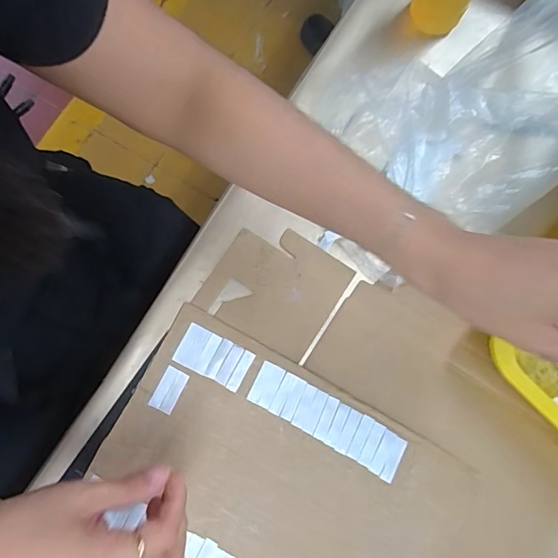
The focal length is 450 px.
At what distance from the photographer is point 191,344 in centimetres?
38.4

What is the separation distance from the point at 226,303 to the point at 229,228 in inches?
2.75

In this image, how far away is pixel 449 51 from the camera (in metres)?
0.475

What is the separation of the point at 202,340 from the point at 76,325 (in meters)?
0.145

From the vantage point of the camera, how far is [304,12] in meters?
1.292

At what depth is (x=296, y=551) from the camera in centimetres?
36.1

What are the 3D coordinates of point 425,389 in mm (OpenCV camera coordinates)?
(122, 94, 406)

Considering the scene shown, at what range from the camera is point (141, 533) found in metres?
0.256

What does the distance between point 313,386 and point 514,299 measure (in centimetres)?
18.1

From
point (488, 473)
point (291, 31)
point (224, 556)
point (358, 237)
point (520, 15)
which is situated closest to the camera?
point (358, 237)

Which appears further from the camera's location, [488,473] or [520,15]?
[520,15]

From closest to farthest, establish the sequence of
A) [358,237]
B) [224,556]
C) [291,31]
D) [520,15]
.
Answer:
1. [358,237]
2. [224,556]
3. [520,15]
4. [291,31]

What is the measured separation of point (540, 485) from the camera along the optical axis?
39.8cm

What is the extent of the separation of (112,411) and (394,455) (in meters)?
0.238

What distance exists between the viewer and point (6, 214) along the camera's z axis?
21.8 centimetres

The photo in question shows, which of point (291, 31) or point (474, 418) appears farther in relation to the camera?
point (291, 31)

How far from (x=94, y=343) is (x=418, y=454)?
0.335 meters

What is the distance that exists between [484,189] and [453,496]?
24.8 centimetres

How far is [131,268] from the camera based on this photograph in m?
0.475

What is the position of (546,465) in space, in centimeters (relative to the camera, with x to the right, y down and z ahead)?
(21.4, 15.2, 40.2)

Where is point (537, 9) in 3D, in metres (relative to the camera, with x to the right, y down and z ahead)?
(0.225, -0.239, 0.432)

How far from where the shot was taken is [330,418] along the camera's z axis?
0.387 metres

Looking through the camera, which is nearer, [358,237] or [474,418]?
[358,237]
